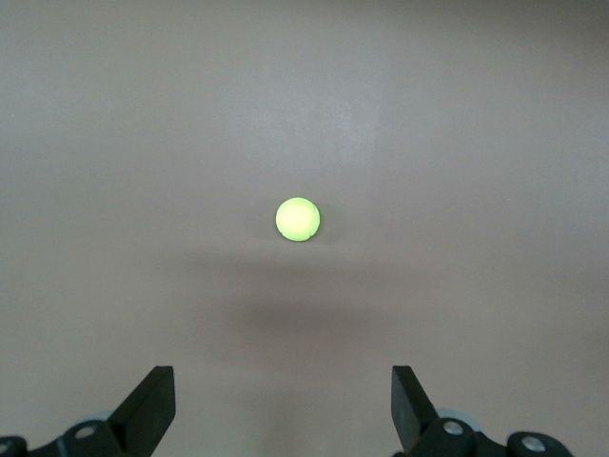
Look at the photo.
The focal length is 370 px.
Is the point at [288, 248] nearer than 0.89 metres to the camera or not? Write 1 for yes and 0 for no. 1
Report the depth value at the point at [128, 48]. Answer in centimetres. 55.8 centimetres
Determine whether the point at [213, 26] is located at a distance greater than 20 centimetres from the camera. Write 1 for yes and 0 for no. 1
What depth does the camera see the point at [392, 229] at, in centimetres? 58.9 centimetres
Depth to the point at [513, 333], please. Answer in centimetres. 60.9 centimetres
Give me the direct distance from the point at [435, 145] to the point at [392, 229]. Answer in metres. 0.146 metres
